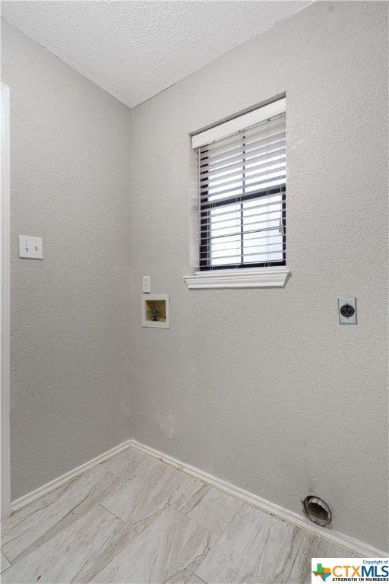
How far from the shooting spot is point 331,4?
1.28m

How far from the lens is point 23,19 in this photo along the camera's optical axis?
4.66 ft

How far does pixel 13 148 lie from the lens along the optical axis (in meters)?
1.44

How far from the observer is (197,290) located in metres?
1.72

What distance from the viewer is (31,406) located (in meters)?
1.52

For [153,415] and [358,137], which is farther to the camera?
[153,415]

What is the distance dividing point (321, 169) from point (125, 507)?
1.90 meters

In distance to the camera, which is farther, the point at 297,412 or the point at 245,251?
the point at 245,251

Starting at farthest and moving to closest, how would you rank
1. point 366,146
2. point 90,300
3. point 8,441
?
1. point 90,300
2. point 8,441
3. point 366,146

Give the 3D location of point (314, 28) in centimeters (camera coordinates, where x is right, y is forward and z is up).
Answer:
(55, 132, 121)

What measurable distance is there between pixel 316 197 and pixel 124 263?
130 cm

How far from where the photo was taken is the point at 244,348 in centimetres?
153

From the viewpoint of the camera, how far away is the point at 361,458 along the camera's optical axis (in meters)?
1.21

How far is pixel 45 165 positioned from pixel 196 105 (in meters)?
0.95

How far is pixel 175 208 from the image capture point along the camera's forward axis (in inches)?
71.2

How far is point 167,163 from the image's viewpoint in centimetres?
185

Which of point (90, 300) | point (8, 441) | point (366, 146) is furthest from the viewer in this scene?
point (90, 300)

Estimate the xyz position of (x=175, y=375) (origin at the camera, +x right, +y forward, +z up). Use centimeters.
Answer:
(-12, 182, -53)

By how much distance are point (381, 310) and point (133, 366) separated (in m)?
1.56

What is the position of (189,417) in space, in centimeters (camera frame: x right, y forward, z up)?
(-3, 175, -77)

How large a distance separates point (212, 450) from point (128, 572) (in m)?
0.67

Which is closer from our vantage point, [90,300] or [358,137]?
[358,137]

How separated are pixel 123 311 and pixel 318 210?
139 centimetres
